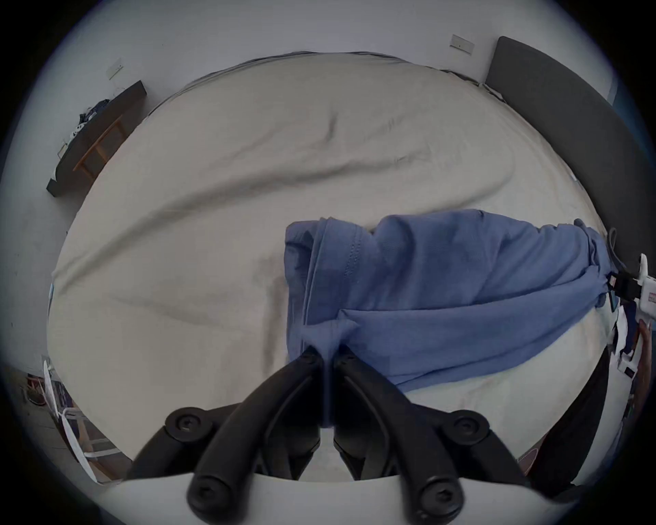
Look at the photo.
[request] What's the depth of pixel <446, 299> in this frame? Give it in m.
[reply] 0.142m from the camera.
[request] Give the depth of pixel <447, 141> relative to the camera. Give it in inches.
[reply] 9.1in.
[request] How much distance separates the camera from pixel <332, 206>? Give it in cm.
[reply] It's about 17.0cm away.
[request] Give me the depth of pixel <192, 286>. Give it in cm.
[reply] About 14.2cm.
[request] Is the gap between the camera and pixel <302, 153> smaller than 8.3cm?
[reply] Nope
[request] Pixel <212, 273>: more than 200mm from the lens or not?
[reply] Nope
